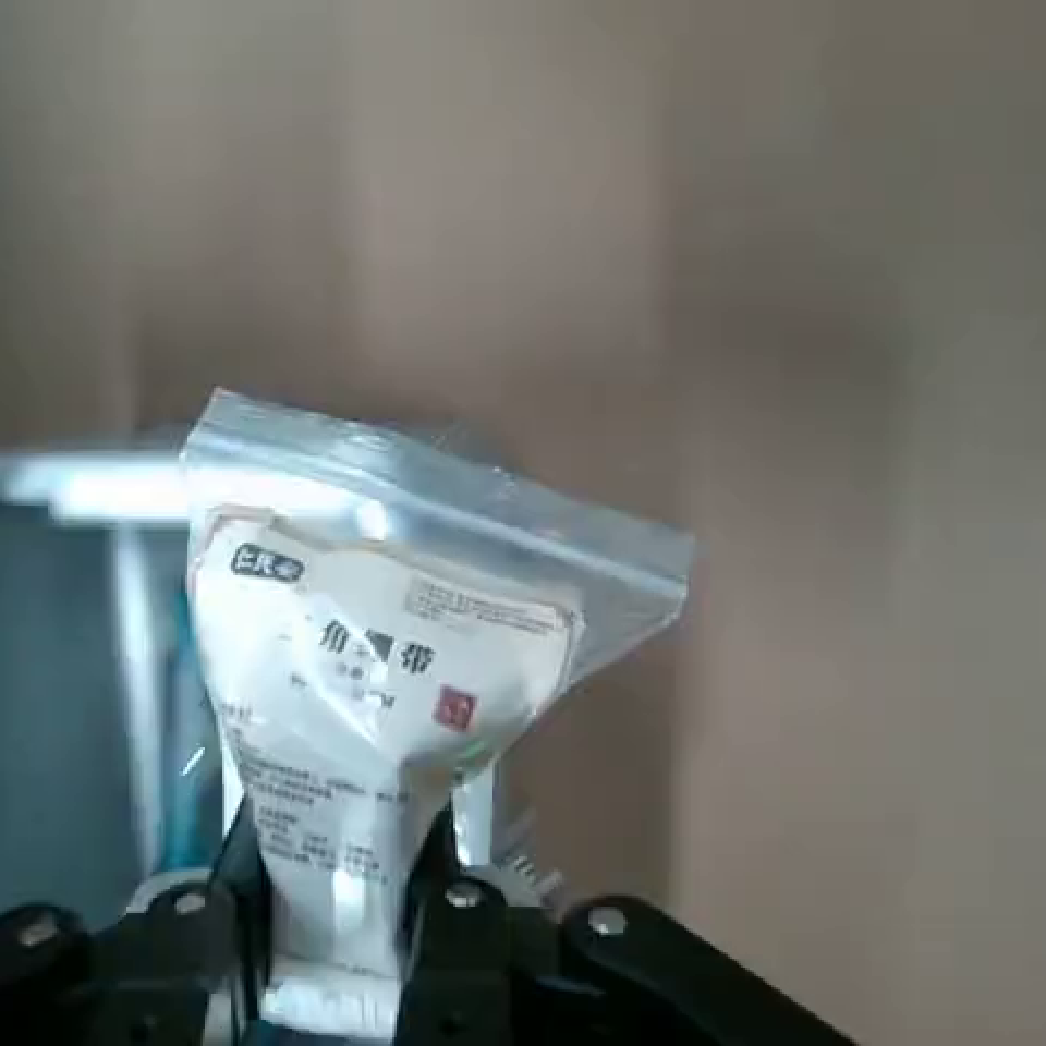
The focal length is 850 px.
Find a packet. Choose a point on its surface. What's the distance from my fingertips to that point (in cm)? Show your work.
Where the fingertips would meet: pixel (353, 822), depth ≈ 15.6 cm
Packet: pixel (399, 598), depth ≈ 10.7 cm
Ahead = object depth − fingertip depth = 10.7 − 15.6 = -4.9 cm
Right of the fingertips ≈ 0.9 cm
Down from the fingertips ≈ -4.6 cm
Total distance = √(ahead² + right² + down²) = √((-4.9)² + 0.9² + (-4.6)²) = 6.8 cm
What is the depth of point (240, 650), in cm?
10.9
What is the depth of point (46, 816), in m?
0.311
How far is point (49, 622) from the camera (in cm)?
31.1
